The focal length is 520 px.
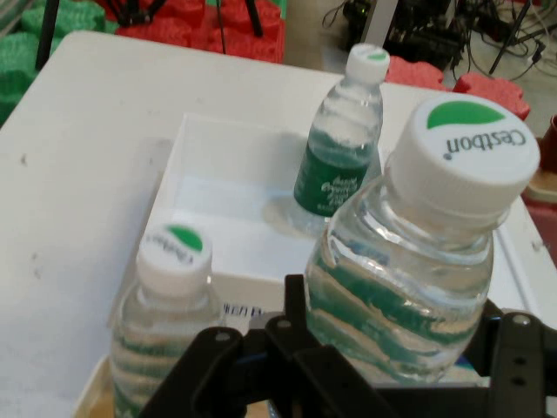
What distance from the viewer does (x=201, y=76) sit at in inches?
28.14

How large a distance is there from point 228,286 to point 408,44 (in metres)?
1.785

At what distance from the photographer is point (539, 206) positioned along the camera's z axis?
1023 mm

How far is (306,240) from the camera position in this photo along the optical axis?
0.516 m

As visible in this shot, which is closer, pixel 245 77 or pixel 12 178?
pixel 12 178

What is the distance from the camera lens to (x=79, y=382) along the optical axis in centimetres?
37.7

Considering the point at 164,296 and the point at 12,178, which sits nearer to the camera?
the point at 164,296

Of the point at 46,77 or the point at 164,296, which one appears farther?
the point at 46,77

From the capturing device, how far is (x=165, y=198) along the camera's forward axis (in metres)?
0.443

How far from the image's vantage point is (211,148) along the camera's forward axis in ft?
1.740

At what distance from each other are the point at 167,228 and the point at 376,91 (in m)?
0.253

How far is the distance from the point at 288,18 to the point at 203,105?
1.657m

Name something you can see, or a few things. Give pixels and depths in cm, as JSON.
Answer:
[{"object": "held bottle", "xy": [418, 261], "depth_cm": 13.7}]

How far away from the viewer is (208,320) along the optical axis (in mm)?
247

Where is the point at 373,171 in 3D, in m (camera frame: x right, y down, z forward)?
(0.091, -0.036, 0.507)

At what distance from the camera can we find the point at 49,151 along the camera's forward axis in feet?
1.808

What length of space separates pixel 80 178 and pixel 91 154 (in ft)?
0.130

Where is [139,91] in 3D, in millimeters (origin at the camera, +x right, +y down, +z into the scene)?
(-174, -147, 661)
